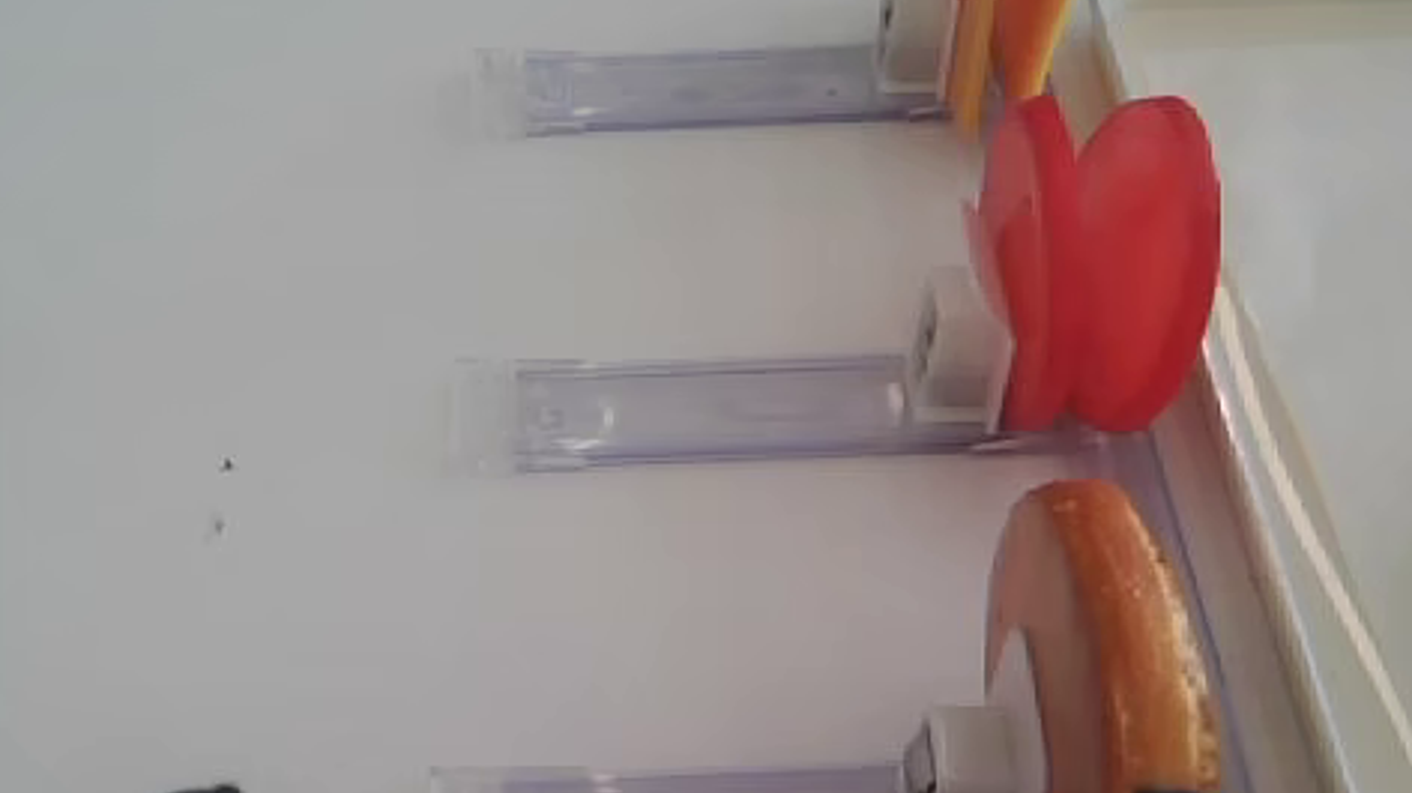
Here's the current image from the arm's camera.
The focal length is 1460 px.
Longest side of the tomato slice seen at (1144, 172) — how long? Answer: 78 mm
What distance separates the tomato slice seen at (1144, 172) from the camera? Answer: 349 mm
